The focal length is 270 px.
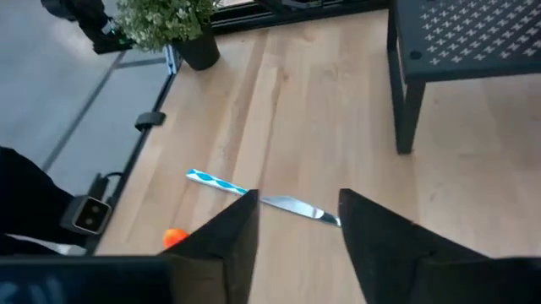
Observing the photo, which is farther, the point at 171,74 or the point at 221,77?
the point at 171,74

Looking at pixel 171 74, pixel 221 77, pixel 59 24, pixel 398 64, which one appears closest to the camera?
pixel 398 64

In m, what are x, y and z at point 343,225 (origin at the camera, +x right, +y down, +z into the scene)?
(0.026, 0.026, 0.099)

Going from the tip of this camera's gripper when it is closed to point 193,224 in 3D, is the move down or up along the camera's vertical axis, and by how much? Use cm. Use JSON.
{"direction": "down", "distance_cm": 7.6}

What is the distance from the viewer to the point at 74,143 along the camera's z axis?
190.6 cm

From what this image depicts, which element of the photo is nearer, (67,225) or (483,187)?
(483,187)

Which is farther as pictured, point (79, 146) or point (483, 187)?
point (79, 146)

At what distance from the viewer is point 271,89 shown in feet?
1.512

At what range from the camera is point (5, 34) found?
3.403 m

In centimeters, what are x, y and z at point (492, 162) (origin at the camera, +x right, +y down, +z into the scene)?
(24.8, 1.0, 30.3)

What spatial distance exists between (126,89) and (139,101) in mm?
243

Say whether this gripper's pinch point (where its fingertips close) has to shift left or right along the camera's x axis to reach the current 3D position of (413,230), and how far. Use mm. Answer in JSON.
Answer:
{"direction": "right", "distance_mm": 26}

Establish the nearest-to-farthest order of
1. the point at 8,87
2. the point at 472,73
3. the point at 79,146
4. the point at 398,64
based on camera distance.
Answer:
the point at 472,73 < the point at 398,64 < the point at 79,146 < the point at 8,87

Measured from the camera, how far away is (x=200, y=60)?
51.7 cm

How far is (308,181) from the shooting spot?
0.352 meters

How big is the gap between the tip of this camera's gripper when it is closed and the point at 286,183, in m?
0.251

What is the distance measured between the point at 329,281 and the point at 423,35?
0.258 metres

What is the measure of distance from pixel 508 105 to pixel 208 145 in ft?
1.339

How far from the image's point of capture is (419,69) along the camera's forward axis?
22.8 cm

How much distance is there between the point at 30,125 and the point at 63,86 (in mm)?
431

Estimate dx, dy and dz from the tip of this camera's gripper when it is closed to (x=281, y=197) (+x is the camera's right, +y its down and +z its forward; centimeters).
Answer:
(0.3, 3.7, 24.0)

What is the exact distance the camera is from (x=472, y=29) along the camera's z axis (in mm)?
236

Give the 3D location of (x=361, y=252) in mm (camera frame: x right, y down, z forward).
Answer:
(28, 31, 85)

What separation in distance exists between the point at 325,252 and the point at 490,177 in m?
0.199

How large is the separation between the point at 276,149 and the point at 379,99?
0.537ft

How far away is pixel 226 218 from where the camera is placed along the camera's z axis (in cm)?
7.8

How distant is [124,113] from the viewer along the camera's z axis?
1.934 meters
